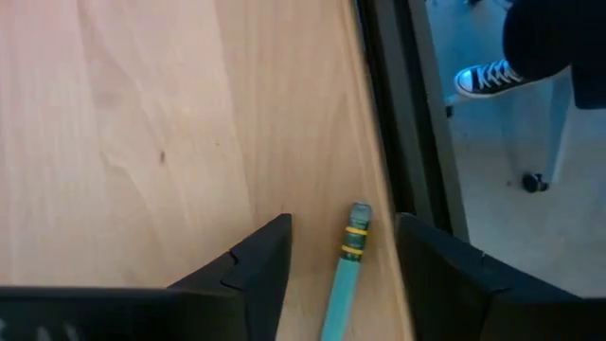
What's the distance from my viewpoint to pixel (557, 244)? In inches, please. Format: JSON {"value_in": 34.7}
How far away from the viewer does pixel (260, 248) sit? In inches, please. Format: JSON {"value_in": 3.0}
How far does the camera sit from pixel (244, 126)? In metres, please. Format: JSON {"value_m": 0.108}
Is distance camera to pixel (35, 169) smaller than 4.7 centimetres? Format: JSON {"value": false}
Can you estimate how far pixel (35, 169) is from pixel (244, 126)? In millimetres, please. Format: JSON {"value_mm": 70}
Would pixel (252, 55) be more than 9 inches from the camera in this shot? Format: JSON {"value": false}
